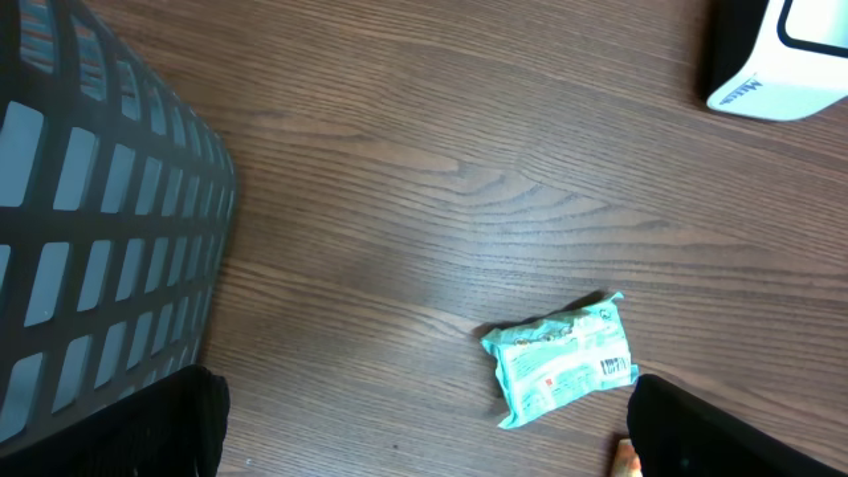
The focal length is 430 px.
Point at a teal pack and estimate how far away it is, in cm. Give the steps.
Pixel: (561, 355)
Opposite edges: (500, 380), (627, 342)
Size in pixels = sqrt((627 - 500)**2 + (380 - 342)**2) = 133 px
Actual size ~ 10.7 cm
Depth = focal length * actual size / size in pixels = 430 * 10.7 / 133 = 34.6 cm
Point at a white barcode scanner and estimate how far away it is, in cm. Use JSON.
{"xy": [782, 37], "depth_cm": 29.7}
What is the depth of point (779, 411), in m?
0.370
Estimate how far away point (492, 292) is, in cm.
35.6
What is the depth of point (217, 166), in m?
0.270
